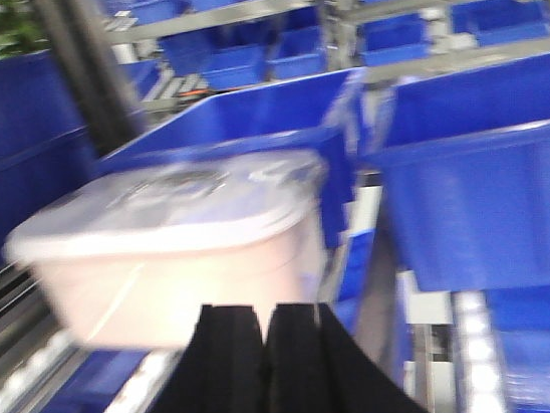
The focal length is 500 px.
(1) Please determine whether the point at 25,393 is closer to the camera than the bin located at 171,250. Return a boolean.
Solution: false
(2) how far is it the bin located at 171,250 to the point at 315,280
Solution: Around 18 cm, point to point.
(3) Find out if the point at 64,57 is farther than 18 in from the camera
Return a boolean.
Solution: true
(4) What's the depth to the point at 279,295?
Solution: Close to 45 cm.
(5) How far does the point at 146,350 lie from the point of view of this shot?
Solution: About 53 cm.
